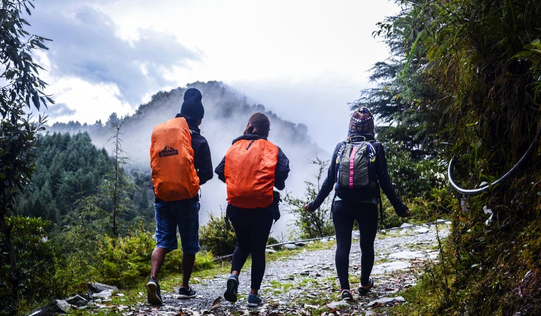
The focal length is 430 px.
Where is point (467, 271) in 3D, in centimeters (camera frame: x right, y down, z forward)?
(140, 81, 309)

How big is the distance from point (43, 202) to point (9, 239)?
4161cm

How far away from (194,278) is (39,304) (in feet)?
8.35

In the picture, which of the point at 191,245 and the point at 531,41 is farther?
the point at 191,245

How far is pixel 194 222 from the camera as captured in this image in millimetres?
5125

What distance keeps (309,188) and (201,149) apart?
9007 millimetres

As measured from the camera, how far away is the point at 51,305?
4.79 m

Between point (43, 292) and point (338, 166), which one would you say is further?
point (43, 292)

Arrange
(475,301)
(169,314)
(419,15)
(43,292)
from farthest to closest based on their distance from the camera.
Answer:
(43,292), (169,314), (419,15), (475,301)

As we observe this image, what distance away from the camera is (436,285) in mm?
3611

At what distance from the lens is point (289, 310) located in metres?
4.80

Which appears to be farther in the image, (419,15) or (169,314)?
(169,314)

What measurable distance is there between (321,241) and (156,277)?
7.86m

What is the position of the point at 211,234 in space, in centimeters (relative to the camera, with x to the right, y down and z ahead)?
(-145, 190, 1074)

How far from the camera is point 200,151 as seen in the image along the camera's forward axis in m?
5.17

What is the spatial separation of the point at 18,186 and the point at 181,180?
2920mm

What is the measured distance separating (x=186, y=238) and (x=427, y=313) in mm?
2854

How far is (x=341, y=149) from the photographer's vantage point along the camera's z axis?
4.95 meters

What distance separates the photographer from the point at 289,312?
183 inches

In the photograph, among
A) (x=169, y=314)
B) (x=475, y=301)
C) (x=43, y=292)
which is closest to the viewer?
(x=475, y=301)

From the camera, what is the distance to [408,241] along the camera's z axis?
10219mm

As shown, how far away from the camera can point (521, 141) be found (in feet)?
9.76

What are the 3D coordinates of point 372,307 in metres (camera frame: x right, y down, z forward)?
(1.04, 1.53, 4.43)
